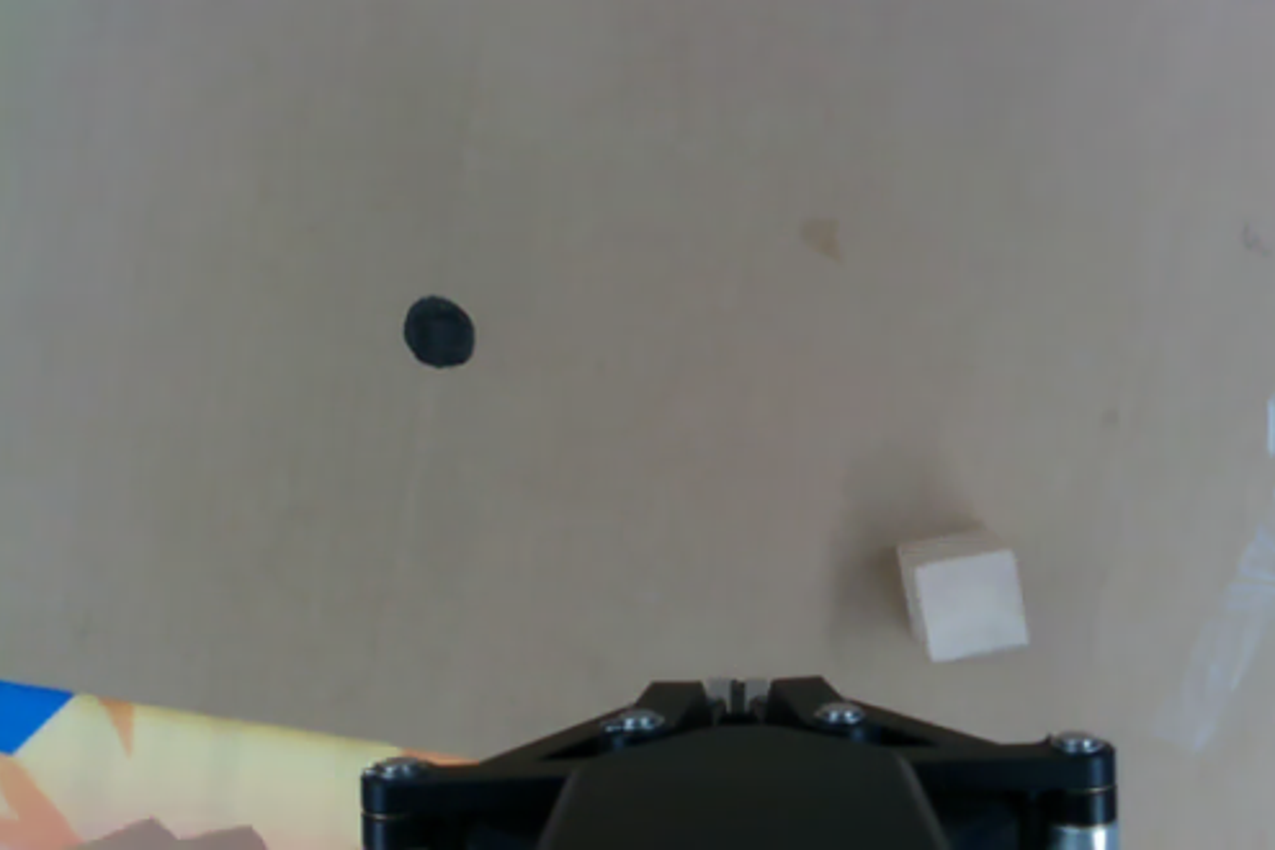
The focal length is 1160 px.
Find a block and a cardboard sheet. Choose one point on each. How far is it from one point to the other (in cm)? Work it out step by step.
Block: pixel (962, 588), depth ≈ 34.6 cm
Cardboard sheet: pixel (900, 209), depth ≈ 36.7 cm
Difference across the image ≈ 11.7 cm
Depth difference = 36.7 - 34.6 = 2.1 cm
Total distance = sqrt(difference across the image^2 + depth difference^2) = sqrt(11.7^2 + 2.1^2) = 11.9 cm
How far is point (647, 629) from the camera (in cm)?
37.5
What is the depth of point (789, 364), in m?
0.37
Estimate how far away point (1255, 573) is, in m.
0.38
